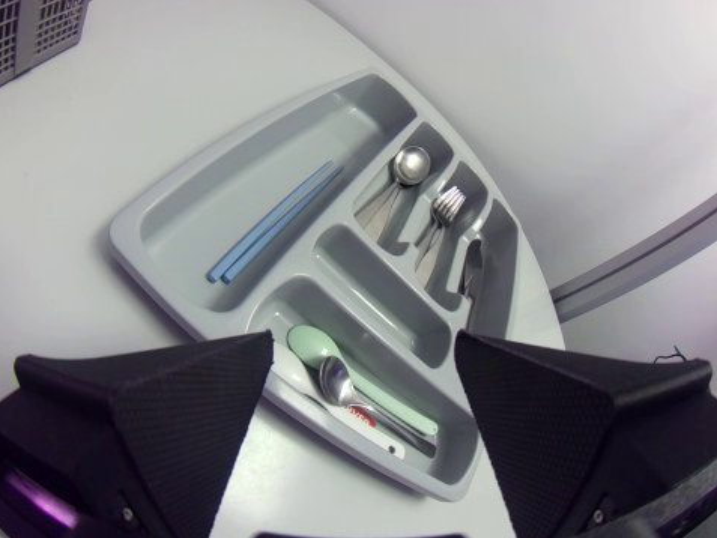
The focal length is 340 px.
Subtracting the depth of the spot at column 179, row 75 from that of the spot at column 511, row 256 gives 5.2 inches.
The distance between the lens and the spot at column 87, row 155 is 6.7 inches.
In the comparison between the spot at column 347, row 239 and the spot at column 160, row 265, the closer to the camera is the spot at column 160, row 265.
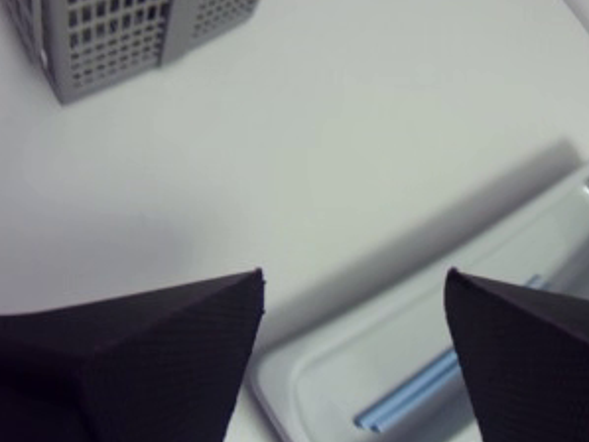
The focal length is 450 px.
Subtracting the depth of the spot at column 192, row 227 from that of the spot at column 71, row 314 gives -6.3 inches.
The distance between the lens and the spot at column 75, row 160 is 8.6 inches.
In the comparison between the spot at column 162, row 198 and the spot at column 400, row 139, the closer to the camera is the spot at column 162, row 198.
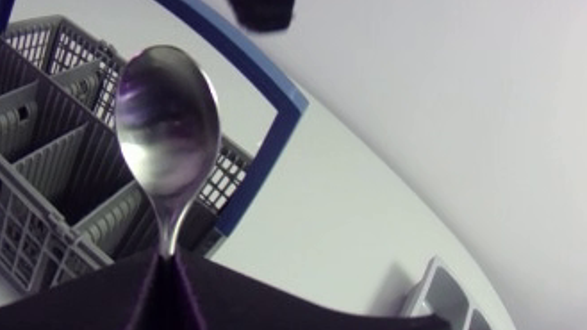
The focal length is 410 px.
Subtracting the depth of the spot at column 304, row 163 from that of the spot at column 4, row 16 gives -14.4 inches.
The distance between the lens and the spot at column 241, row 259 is 15.2 inches.
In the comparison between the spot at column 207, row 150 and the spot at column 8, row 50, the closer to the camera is the spot at column 207, row 150.
